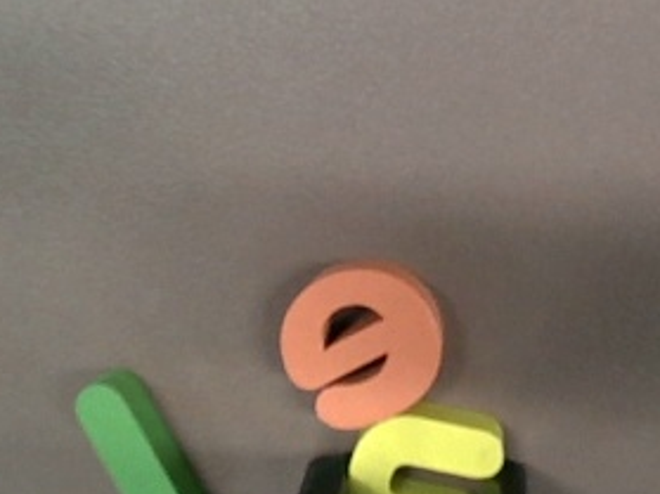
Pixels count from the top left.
Q: Estimate the camera's range to the point at (41, 17). Round it. Tell me briefly.
A: About 0.15 m.
Q: What's the camera's distance to the point at (523, 403)? Round it. Answer in a sentence.
A: The camera is 0.15 m from the point at (523, 403).
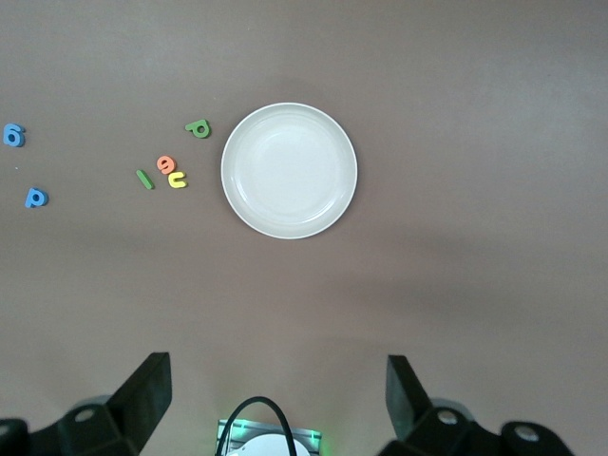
Q: Estimate the camera's range to the point at (75, 402). Round it. Tell me briefly.
A: About 0.68 m.
Q: What's the camera's distance to the point at (473, 185)? Round it. Answer in a sentence.
A: The camera is 0.56 m from the point at (473, 185).
